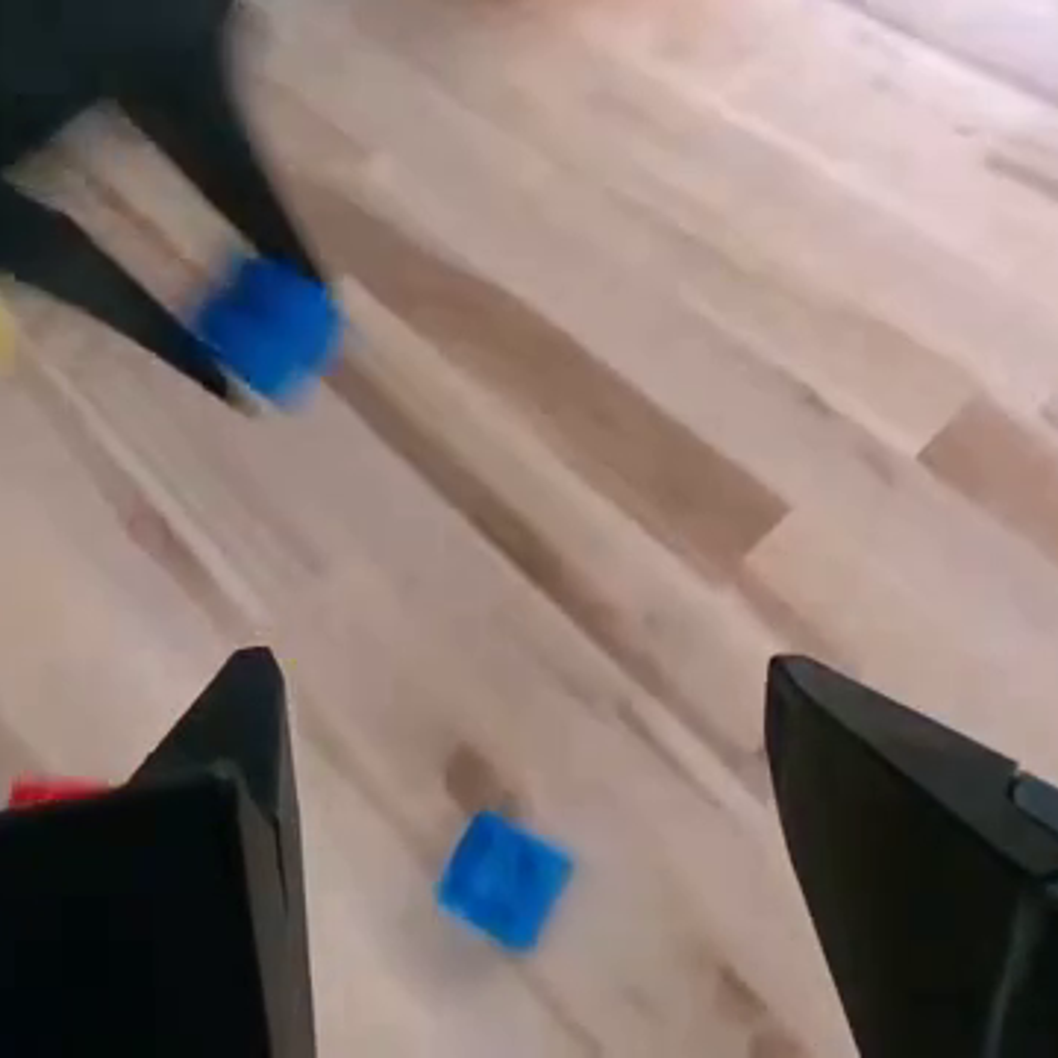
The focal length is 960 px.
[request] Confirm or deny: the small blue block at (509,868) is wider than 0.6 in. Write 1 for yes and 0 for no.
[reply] 1
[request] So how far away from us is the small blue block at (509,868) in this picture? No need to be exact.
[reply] 12 in.
